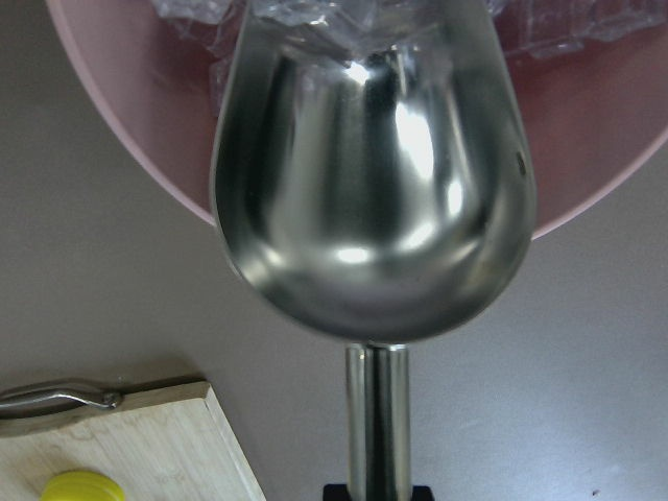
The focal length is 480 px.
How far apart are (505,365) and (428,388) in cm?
5.6

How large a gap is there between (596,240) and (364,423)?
0.22 m

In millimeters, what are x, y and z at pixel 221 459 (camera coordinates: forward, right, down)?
(347, -82, 151)

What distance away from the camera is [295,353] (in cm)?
32.3

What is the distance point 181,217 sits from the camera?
0.27 meters

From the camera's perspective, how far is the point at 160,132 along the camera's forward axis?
0.17 metres

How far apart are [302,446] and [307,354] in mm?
91

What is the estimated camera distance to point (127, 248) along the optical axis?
279 millimetres

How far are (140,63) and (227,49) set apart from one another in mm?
37

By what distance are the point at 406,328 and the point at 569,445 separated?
0.33 metres

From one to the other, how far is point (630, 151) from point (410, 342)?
0.341 feet

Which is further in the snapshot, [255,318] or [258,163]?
[255,318]

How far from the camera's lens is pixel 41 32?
22.2 centimetres

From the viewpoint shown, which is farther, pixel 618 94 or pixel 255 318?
pixel 255 318

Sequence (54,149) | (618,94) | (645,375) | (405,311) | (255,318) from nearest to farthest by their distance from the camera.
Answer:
(405,311) < (618,94) < (54,149) < (255,318) < (645,375)

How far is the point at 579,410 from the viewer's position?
362mm

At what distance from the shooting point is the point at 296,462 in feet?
1.24

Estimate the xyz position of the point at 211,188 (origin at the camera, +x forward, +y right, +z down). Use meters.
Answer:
(0.141, -0.036, -0.018)

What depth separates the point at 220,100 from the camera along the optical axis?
0.631 feet

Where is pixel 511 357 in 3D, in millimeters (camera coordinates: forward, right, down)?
(333, 122, 75)

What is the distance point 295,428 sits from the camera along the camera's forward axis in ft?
1.17

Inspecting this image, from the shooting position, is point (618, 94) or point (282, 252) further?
point (618, 94)

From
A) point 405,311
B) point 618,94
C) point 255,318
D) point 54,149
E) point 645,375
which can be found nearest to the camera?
point 405,311
